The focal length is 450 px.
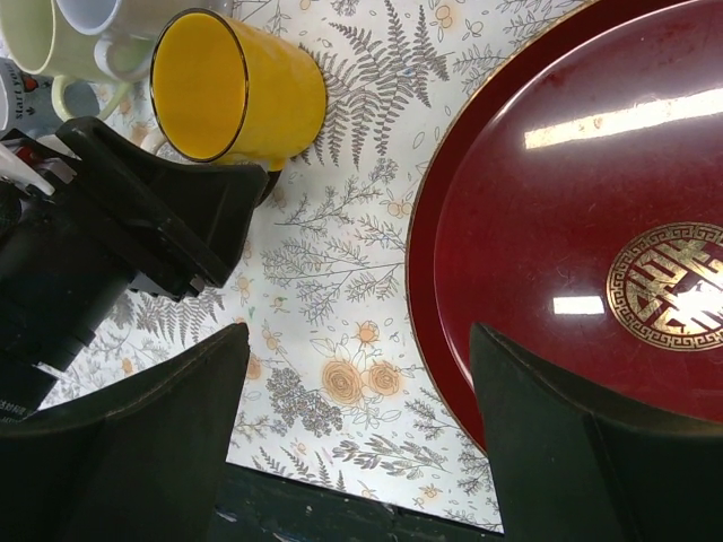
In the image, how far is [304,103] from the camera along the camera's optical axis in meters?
0.296

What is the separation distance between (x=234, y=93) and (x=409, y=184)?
5.90 inches

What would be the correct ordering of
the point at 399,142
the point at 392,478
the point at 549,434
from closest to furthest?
the point at 549,434 < the point at 399,142 < the point at 392,478

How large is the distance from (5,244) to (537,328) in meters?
0.279

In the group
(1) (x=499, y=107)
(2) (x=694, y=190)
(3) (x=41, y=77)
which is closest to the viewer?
(2) (x=694, y=190)

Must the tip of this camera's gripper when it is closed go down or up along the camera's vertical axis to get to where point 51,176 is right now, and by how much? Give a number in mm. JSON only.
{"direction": "up", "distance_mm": 59}

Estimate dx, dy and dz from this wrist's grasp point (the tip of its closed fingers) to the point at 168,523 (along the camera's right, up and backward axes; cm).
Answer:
(-3.8, -3.1, 6.0)

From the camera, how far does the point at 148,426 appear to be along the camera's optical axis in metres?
0.081

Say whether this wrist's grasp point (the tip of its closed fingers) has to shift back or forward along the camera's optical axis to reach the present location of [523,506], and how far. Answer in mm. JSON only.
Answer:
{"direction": "back", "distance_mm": 51}

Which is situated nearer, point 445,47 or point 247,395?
point 445,47

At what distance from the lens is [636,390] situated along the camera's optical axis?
25.4cm

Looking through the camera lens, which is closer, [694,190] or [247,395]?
[694,190]

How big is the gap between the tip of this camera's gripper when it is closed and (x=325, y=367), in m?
0.237

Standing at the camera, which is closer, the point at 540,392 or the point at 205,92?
the point at 540,392

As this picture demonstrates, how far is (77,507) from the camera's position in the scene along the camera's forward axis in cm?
6.3

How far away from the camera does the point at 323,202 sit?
34.2 centimetres

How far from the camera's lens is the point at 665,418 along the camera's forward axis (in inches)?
2.82

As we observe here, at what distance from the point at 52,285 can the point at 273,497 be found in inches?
13.72

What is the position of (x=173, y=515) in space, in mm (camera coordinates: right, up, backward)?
(-39, -50, -91)

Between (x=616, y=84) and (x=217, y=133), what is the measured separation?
9.88 inches

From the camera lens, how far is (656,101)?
222mm

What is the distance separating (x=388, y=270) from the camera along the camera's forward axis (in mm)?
326

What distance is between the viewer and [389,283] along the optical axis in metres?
0.328

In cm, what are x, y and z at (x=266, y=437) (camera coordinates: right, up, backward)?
(-9.4, -15.9, -43.6)

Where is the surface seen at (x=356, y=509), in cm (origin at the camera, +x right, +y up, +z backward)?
(-0.5, -21.0, -39.7)

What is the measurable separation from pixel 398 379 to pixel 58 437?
29.8 centimetres

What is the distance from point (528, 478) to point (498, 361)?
0.097ft
